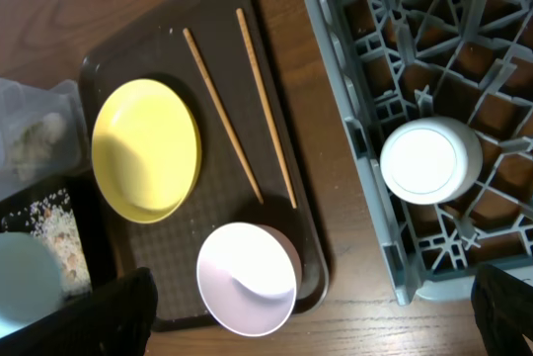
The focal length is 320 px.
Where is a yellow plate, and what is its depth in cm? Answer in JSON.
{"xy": [145, 137], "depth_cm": 43.2}
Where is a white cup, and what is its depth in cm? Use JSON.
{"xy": [248, 261], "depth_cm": 37.7}
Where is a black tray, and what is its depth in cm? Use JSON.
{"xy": [145, 52], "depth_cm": 42.8}
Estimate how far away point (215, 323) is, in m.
0.40
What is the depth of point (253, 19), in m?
0.36
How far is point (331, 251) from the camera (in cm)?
34.8
